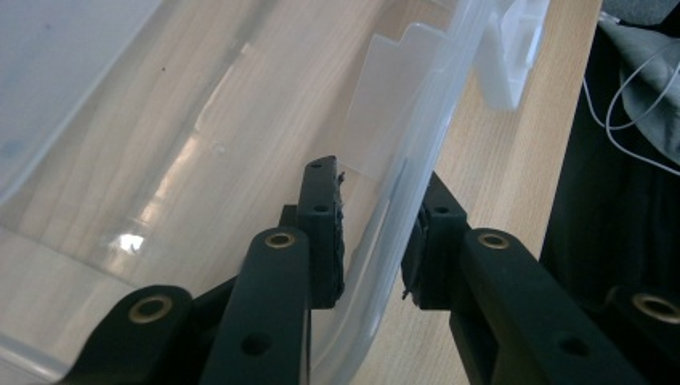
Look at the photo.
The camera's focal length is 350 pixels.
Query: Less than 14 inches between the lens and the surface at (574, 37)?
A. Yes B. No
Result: A.
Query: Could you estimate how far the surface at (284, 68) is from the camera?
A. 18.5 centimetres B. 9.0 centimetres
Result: A.
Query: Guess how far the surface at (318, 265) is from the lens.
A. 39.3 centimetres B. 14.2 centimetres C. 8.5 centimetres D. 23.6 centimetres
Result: C.
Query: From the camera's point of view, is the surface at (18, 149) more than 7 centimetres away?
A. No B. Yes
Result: B.
